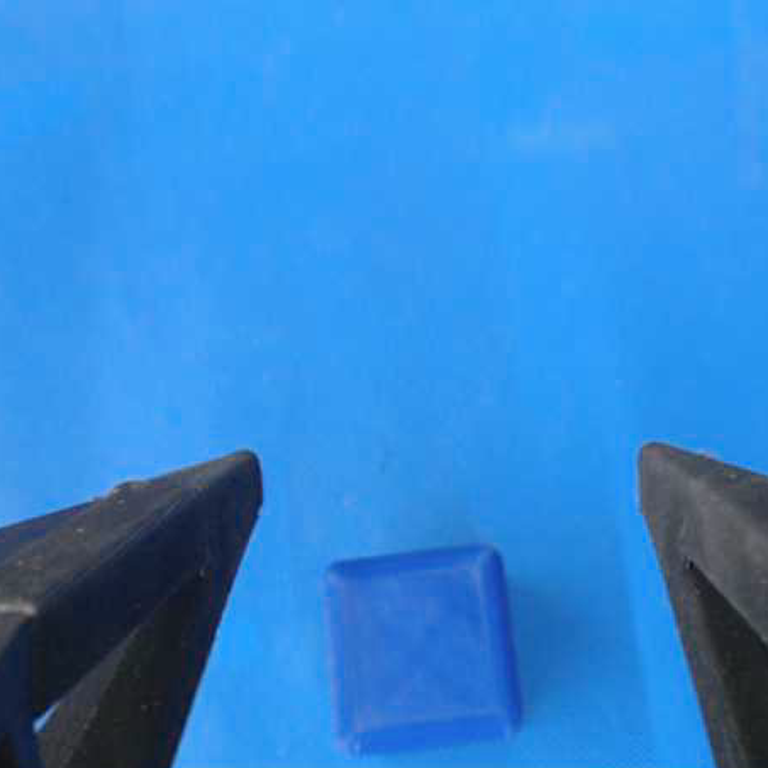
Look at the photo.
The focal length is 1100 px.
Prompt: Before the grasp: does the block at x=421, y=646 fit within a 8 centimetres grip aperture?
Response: yes

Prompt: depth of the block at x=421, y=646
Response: It's 22.2 centimetres away.

